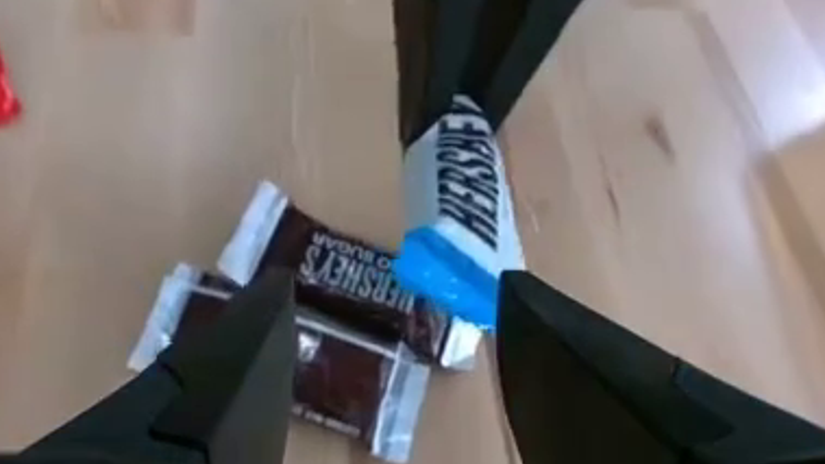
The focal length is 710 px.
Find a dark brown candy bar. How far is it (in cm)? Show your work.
Pixel: (340, 266)
Endpoints: (241, 225), (470, 359)
Span in pixels = √((470 − 241)² + (359 − 225)²) = 265 px
Actual span ≈ 7.6 cm
Depth = focal length × actual span / span in pixels = 710 × 7.6 / 265 = 20.4 cm
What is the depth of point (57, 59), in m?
0.238
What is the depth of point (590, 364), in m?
0.076
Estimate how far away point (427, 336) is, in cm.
19.9
